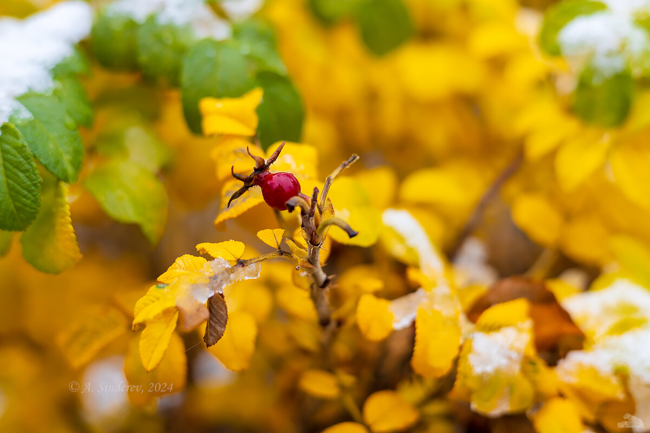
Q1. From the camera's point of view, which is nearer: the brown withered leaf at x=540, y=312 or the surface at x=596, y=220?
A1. the brown withered leaf at x=540, y=312

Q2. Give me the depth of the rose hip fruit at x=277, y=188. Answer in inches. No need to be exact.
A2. 7 in

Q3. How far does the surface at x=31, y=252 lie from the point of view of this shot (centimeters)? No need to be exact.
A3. 22 cm

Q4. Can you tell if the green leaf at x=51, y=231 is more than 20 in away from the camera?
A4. no

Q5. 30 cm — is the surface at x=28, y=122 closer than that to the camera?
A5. yes

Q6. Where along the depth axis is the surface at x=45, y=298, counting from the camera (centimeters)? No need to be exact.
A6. 34 cm

